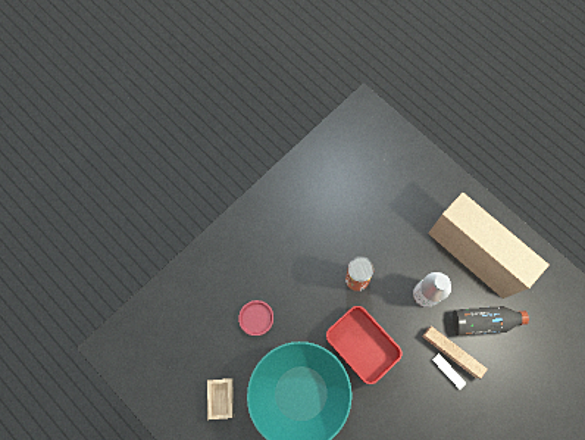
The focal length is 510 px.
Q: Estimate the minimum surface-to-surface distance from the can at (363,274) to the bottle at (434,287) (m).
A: 0.104
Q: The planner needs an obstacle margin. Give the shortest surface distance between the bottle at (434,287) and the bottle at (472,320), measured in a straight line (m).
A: 0.038
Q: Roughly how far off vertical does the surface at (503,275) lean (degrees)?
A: 1
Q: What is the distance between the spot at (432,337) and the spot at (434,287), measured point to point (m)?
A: 0.150
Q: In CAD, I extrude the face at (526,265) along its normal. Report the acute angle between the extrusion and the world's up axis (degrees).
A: 0
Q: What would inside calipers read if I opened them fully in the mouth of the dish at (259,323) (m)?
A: 0.071
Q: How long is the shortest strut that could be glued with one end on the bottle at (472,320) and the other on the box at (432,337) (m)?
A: 0.019
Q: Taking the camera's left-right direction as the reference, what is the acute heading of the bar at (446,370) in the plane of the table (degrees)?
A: 49
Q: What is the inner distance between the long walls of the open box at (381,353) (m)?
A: 0.098
